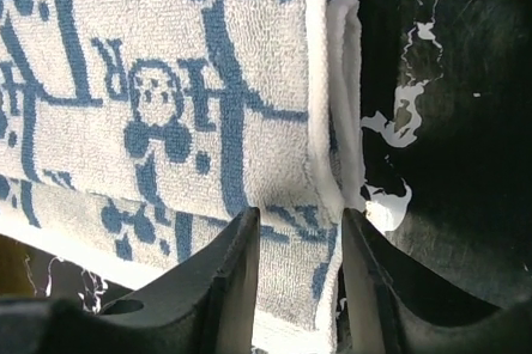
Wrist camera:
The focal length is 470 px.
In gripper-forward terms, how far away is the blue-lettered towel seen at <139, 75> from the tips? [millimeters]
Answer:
Roughly 49 mm.
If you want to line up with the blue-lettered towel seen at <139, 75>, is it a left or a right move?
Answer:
Left.
